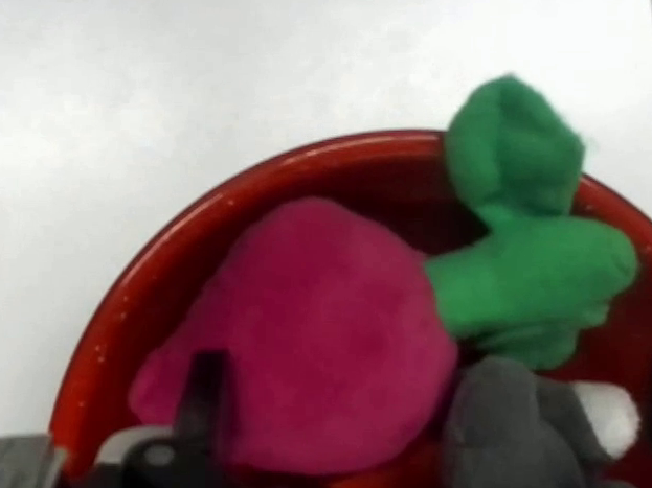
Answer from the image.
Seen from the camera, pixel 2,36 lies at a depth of twenty-one centimetres.
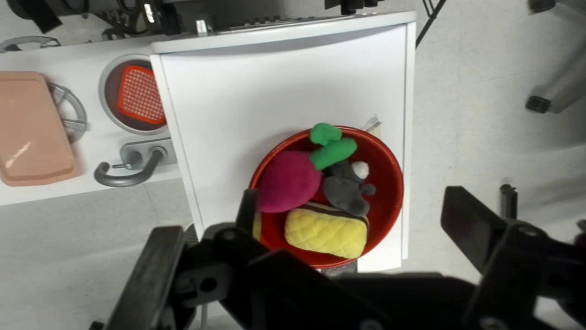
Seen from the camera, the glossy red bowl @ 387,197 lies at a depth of thirty-five centimetres.
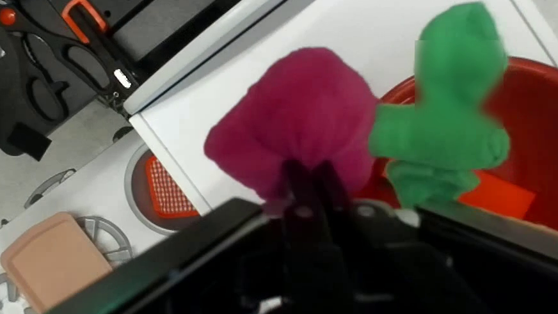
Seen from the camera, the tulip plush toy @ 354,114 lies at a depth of sixteen centimetres.
